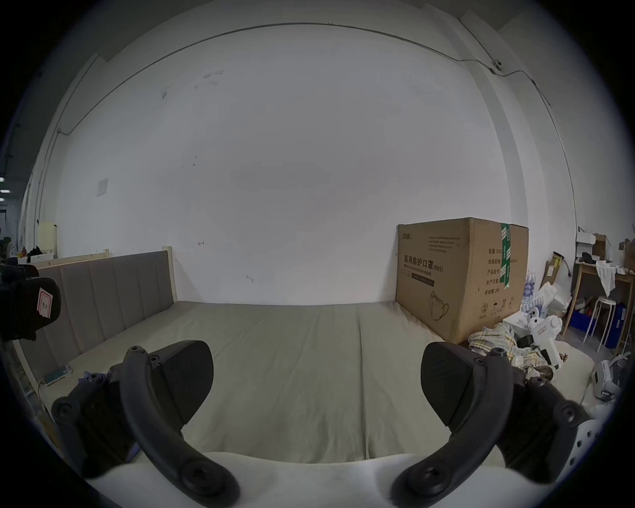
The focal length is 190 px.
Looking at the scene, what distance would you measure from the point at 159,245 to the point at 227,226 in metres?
0.600

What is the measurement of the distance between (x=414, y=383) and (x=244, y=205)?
1175 millimetres

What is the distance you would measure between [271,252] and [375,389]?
2.919ft

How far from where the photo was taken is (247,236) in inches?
42.30

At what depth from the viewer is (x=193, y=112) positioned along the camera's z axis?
957mm

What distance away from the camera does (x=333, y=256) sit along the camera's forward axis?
3.639 feet

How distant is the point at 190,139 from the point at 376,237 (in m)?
1.482

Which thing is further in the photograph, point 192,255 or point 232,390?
point 192,255

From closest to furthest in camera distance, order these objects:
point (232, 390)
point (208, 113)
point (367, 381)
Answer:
1. point (232, 390)
2. point (367, 381)
3. point (208, 113)

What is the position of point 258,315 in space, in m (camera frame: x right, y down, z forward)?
(-0.315, 0.327, 0.941)

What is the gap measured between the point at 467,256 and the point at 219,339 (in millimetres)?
1013

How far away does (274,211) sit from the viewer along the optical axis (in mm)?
1067

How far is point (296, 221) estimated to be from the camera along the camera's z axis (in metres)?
1.079

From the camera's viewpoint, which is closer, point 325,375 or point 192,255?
point 325,375

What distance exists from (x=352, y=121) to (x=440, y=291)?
1.128 m

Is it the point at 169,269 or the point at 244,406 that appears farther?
the point at 169,269

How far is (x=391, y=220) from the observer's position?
1.102m

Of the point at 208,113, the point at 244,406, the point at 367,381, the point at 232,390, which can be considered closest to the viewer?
the point at 244,406

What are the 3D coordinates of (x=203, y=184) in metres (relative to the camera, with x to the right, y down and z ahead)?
(-0.744, -0.456, 1.027)

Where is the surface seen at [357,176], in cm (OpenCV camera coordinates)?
(24.0, -47.1, 106.5)

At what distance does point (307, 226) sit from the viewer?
108.5cm

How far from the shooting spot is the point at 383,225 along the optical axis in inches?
43.44

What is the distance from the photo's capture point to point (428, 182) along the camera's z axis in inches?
42.19
